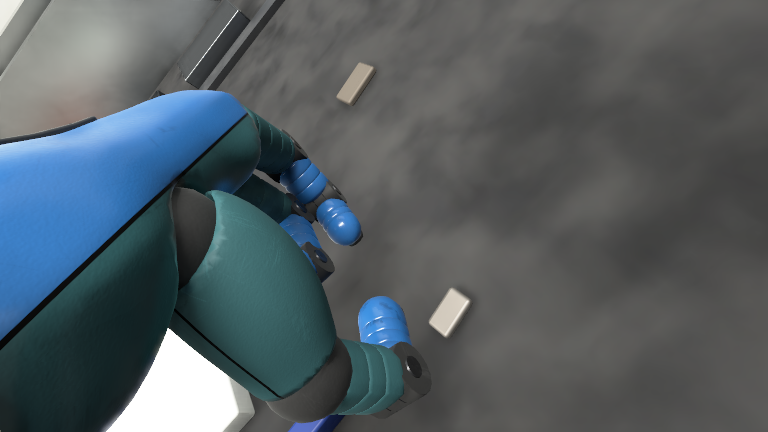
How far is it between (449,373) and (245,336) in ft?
0.46

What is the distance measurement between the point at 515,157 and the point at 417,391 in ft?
0.47

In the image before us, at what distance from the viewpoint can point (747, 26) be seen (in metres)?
0.18

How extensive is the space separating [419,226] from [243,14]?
1.236 ft

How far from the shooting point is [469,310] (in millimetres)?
210

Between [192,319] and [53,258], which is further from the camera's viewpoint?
[192,319]

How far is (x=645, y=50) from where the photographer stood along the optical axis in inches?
8.14

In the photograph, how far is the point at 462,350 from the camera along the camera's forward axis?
0.20 metres

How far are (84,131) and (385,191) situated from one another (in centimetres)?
20.1

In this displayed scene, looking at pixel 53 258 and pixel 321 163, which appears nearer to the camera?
pixel 53 258

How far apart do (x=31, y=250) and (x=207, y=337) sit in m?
0.04

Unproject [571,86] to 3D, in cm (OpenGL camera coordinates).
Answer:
(9.6, 6.6, -22.3)

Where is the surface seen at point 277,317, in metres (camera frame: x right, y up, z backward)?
(-0.021, -0.020, -0.087)

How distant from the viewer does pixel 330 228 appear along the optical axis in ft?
0.57

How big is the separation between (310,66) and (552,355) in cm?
31.0

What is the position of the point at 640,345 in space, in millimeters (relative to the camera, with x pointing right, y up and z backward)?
(96, -49, -164)

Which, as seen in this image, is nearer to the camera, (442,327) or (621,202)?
(621,202)

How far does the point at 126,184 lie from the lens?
2.74 inches

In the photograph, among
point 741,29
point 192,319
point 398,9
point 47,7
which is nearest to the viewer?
point 192,319

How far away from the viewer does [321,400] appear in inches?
3.89

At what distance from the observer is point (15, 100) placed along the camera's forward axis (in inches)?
21.41

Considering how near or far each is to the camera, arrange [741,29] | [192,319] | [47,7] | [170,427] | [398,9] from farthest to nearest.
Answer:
[47,7]
[398,9]
[170,427]
[741,29]
[192,319]

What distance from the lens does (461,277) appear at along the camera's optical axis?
0.22 m
